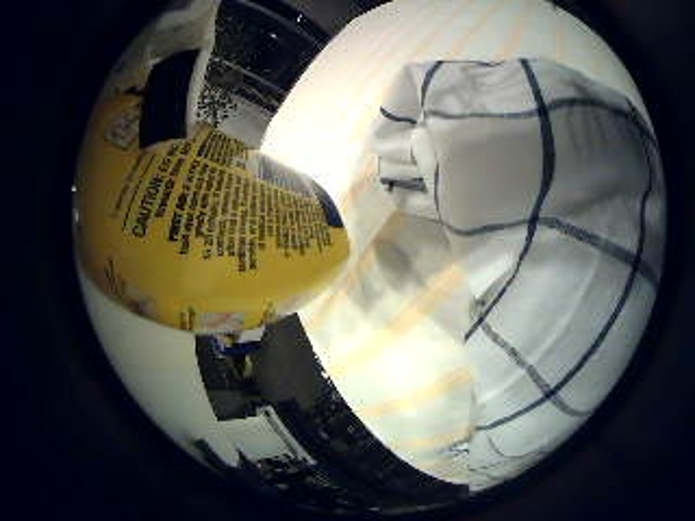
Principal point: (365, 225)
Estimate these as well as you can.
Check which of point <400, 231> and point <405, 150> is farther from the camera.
point <400, 231>
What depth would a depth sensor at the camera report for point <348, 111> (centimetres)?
24.3cm
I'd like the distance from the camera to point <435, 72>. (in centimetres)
6.4cm
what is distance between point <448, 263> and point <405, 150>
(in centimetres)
9.0cm
